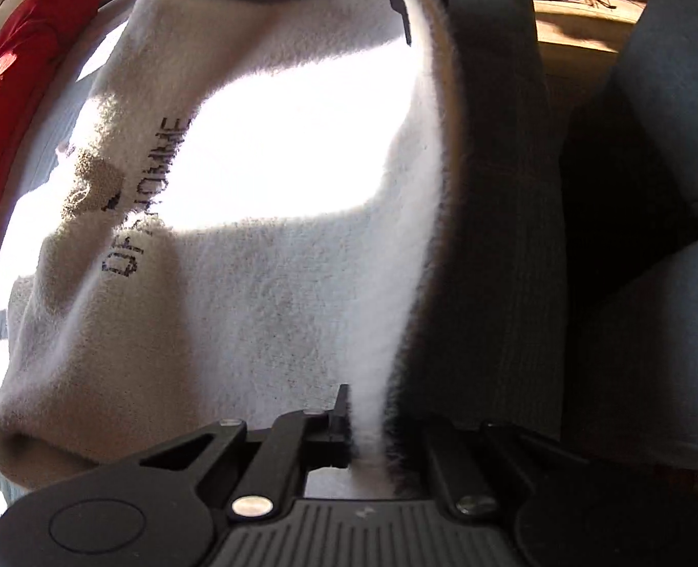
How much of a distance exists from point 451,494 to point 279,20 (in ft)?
1.234

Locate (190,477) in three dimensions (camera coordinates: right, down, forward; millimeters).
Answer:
(-33, 39, 66)

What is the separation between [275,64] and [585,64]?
1.008 meters

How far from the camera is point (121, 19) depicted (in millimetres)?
516

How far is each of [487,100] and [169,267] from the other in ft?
0.773

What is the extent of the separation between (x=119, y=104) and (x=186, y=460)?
1.008ft

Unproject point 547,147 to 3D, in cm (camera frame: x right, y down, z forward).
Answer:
(12.2, -8.7, 20.4)

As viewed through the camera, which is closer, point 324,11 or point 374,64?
point 374,64

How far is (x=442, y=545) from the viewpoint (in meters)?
0.048

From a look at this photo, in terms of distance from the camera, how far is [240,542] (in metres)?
0.049

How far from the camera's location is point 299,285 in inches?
8.35

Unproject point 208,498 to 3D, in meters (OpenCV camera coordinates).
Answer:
(-0.030, 0.044, 0.066)

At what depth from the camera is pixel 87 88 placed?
45.0cm

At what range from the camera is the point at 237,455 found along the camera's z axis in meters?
0.085

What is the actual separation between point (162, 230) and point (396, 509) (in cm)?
24.2

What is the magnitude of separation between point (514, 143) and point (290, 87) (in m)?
0.163

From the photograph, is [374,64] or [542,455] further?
[374,64]

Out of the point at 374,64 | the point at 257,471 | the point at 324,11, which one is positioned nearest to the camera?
the point at 257,471

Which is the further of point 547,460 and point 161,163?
point 161,163

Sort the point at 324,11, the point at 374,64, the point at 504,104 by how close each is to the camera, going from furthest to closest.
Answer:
the point at 324,11 → the point at 374,64 → the point at 504,104

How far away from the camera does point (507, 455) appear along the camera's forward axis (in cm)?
7.5

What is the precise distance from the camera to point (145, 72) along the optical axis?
26.3 cm

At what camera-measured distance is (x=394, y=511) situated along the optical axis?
5.8 cm
